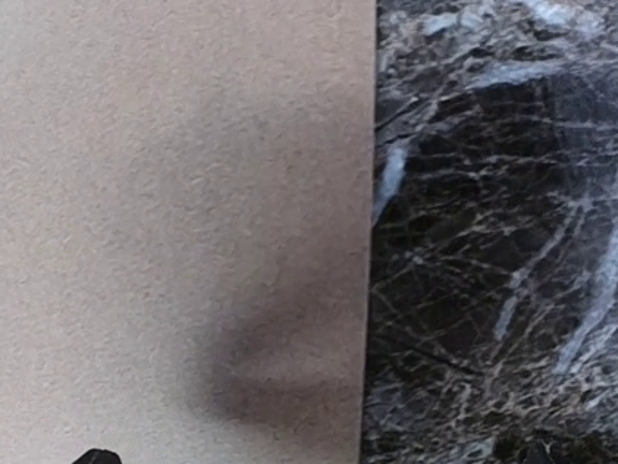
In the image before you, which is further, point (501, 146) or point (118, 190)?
point (118, 190)

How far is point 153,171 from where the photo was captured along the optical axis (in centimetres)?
11.8

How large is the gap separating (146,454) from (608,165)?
132mm

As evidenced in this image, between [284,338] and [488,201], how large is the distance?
2.07 inches

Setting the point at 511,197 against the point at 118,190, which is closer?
the point at 511,197

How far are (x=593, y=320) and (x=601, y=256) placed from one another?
1.4cm

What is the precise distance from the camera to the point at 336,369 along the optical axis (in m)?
0.11

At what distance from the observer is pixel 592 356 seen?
0.09 meters

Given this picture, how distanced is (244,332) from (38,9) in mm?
117

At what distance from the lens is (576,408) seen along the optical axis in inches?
3.65

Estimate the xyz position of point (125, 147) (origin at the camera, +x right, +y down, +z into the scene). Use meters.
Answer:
(-0.046, -0.021, 0.120)

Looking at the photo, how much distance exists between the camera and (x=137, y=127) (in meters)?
0.12

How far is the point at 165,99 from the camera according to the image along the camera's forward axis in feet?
0.38

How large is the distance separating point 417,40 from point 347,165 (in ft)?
0.10

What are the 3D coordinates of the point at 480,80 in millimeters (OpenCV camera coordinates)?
(36, -32, 98)

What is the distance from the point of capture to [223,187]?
0.369 feet

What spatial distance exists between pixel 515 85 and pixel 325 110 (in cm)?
4.1

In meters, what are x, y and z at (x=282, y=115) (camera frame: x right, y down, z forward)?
(-0.006, -0.026, 0.108)

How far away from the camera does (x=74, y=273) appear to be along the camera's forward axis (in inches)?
4.94

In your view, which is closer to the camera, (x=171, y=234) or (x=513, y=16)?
(x=513, y=16)

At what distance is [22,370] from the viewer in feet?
0.43
